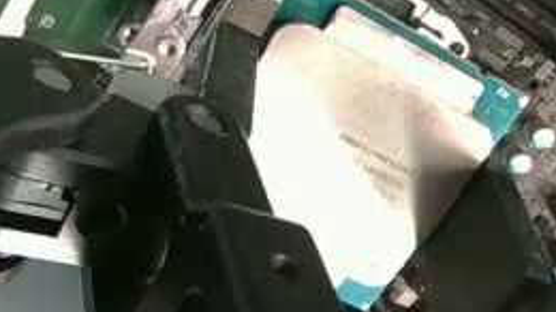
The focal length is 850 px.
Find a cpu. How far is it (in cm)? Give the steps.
Pixel: (366, 139)
Endpoints: (256, 64), (445, 208)
Span in the image = √((445 − 256)² + (208 − 64)²) = 238 px
Real span ≈ 4.2 cm
Distance from the camera = focal length × real span ÷ span in the image = 850 × 4.2 ÷ 238 = 15.0 cm
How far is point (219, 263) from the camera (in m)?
0.084
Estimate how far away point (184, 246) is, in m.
0.092
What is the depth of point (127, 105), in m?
0.118
